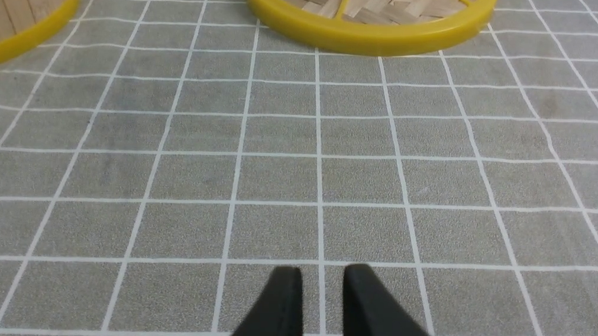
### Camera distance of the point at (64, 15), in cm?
42.8 centimetres

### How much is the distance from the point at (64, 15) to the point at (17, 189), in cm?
18.9 centimetres

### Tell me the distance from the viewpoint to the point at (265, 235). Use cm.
27.6 centimetres

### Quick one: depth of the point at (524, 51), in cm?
41.8 centimetres

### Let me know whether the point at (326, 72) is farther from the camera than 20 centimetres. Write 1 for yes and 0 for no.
1

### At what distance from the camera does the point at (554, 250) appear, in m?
0.273 metres

